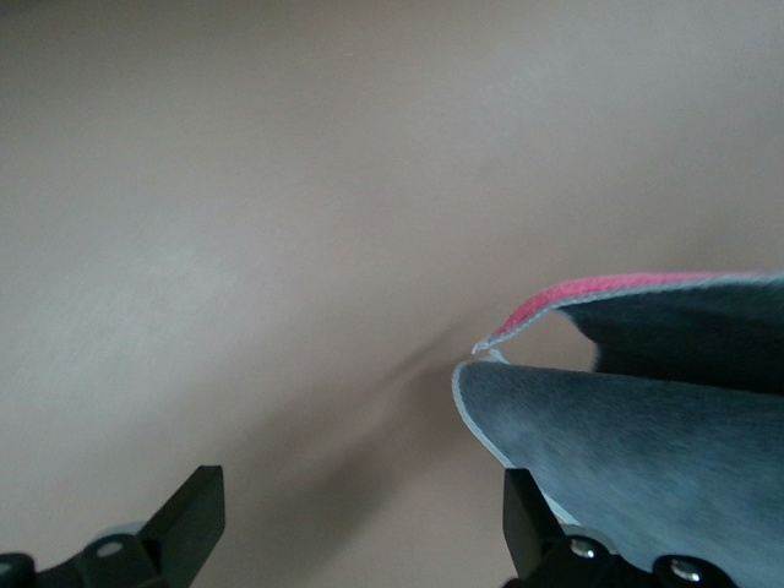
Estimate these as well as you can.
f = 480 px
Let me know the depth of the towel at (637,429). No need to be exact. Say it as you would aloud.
Twenty-eight centimetres
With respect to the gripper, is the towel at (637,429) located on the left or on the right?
Right
